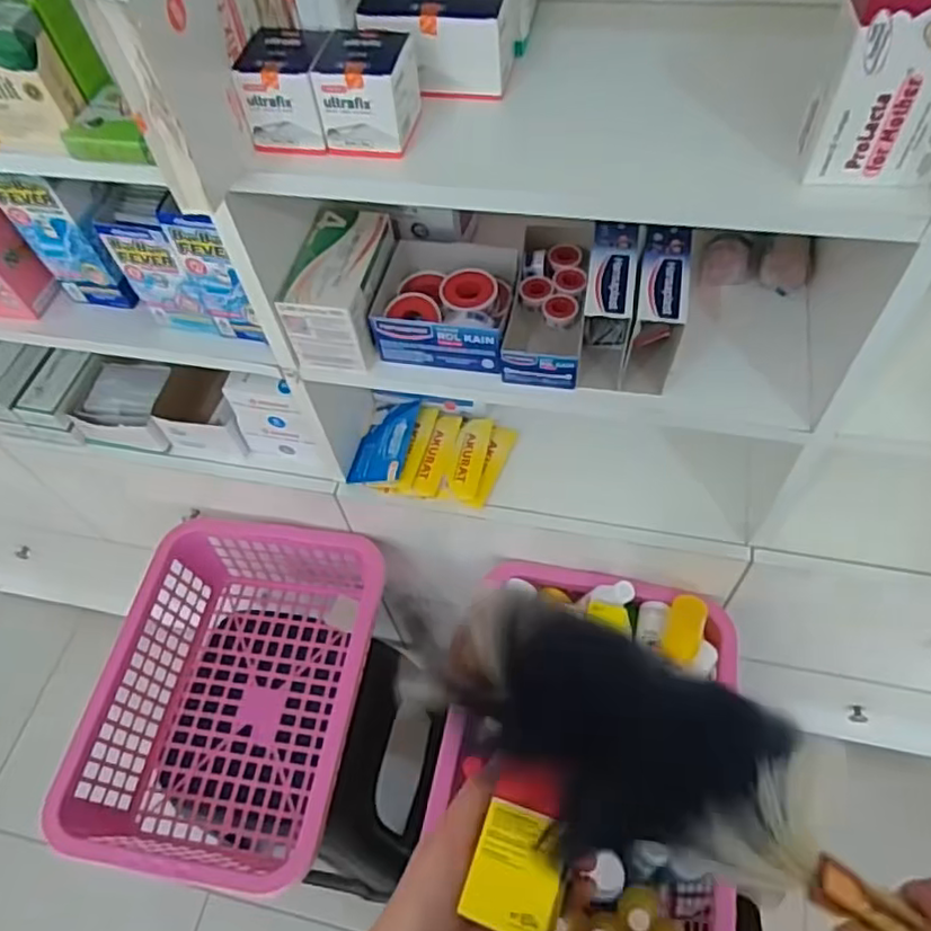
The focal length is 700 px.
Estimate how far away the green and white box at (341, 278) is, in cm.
67.5
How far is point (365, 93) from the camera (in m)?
0.46
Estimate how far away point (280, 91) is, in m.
0.47
